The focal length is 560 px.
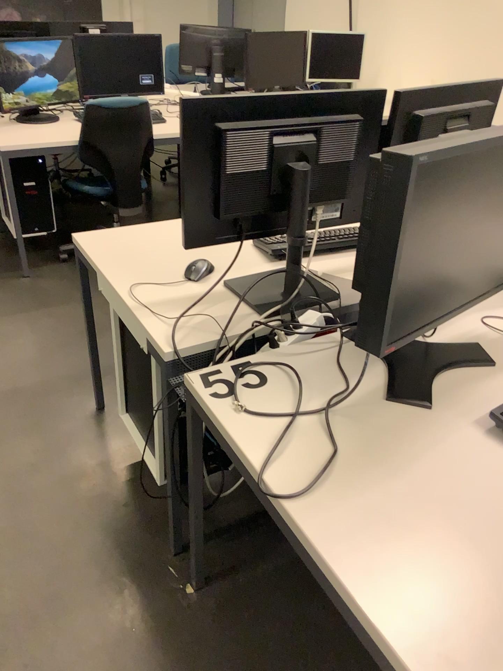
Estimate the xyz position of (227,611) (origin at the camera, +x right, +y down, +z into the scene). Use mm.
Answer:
(-61, 767, 1513)

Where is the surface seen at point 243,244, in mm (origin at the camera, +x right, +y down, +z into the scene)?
(-23, -282, 1861)

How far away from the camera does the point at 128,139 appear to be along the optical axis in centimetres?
298

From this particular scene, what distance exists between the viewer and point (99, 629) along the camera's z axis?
1.46 metres

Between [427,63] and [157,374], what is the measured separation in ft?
11.8

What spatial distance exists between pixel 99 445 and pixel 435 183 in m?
1.55

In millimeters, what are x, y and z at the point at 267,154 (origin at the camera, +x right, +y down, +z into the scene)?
(42, -431, 1383)

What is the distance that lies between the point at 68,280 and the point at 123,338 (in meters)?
1.66

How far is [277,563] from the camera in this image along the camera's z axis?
1.64m

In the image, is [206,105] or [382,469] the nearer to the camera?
[382,469]

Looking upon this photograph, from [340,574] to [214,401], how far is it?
0.44 metres

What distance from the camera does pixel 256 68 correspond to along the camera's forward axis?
3.88 metres

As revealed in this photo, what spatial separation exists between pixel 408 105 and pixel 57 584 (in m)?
1.63

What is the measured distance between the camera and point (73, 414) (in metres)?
2.18

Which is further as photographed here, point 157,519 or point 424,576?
point 157,519

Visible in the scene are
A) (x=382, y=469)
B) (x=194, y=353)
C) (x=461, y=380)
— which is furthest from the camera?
(x=194, y=353)

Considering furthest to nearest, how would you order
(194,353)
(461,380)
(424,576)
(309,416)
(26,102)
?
(26,102) → (194,353) → (461,380) → (309,416) → (424,576)

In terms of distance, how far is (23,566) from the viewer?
1607 millimetres

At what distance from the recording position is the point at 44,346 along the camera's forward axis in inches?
102

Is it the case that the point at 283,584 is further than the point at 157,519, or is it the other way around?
the point at 157,519

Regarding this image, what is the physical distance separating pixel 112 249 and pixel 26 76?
2.05 metres

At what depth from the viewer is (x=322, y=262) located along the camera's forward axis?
69.3 inches

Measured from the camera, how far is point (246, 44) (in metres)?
3.88
